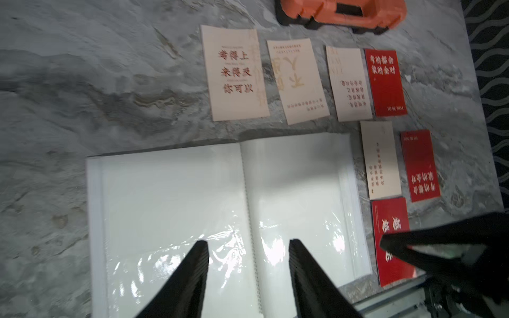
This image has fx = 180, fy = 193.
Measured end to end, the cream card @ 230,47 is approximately 14 cm.
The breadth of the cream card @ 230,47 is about 9 cm.
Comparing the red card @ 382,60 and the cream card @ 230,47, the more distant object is the red card.
